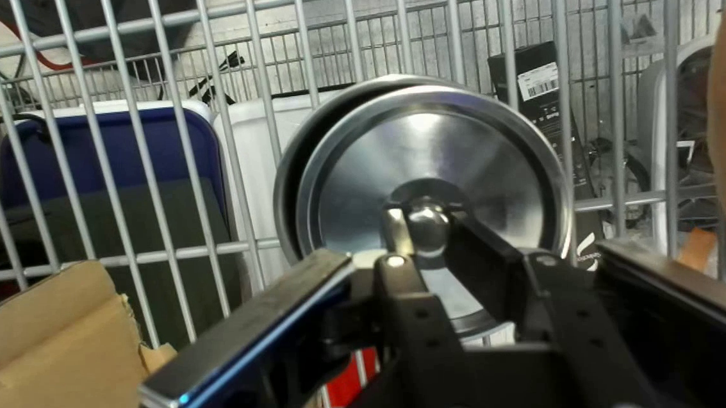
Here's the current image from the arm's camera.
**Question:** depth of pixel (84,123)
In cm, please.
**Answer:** 63

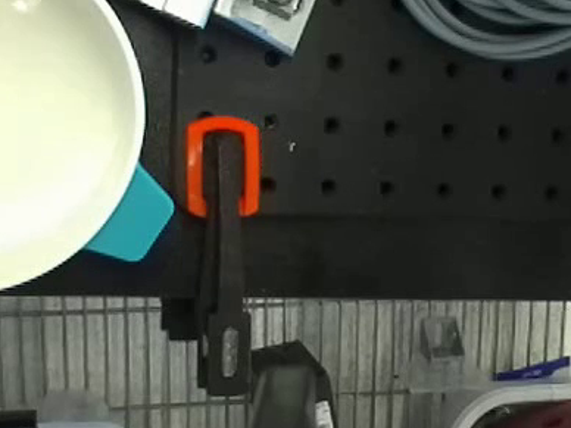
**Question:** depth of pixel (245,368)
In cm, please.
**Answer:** 44

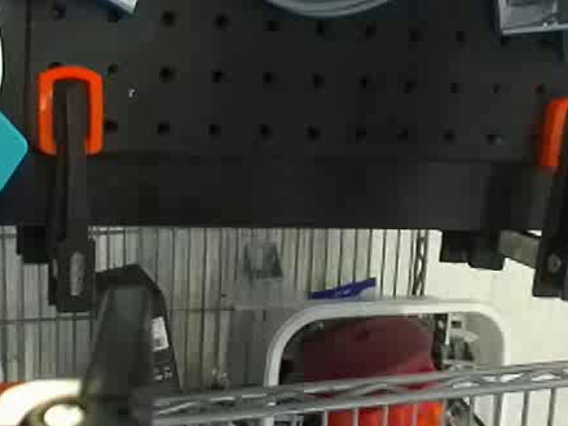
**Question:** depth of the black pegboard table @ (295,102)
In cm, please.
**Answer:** 47

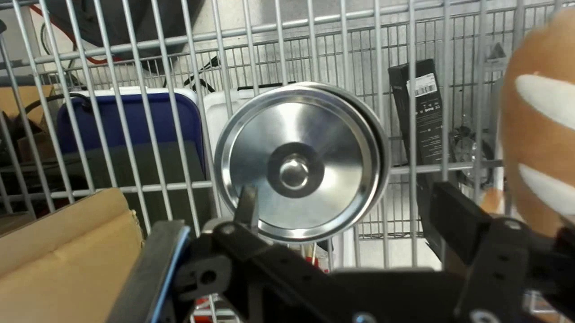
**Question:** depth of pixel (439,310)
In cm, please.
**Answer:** 8

